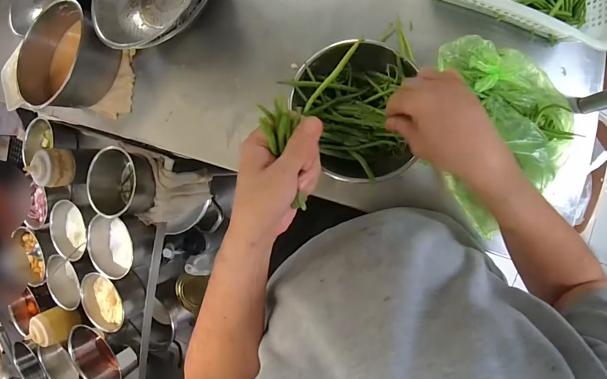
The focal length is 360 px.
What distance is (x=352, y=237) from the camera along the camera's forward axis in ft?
1.20

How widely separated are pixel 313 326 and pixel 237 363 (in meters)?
0.13

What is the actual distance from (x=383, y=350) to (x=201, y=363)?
22.6 cm

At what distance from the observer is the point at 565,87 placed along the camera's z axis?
0.40m

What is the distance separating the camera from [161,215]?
58.9 centimetres

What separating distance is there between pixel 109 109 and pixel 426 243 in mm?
542

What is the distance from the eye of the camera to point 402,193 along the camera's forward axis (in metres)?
0.45

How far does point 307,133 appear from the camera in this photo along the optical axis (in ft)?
0.99

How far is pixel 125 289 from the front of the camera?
2.058 ft

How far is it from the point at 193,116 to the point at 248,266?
0.29 m

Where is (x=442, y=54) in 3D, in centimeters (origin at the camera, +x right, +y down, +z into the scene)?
(17.4, -17.2, 40.7)

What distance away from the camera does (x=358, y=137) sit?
427mm

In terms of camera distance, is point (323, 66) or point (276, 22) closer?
point (323, 66)

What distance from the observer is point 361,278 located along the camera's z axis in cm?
29.9

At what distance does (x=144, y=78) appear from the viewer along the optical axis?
21.58 inches

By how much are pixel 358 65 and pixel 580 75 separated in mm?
337

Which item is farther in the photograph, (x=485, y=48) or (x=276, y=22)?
(x=276, y=22)

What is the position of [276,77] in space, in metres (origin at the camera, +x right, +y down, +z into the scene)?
(-0.038, -0.162, 0.500)

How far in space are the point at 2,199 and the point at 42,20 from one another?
499 mm

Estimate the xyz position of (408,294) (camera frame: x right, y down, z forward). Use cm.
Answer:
(8.1, 8.1, 26.2)
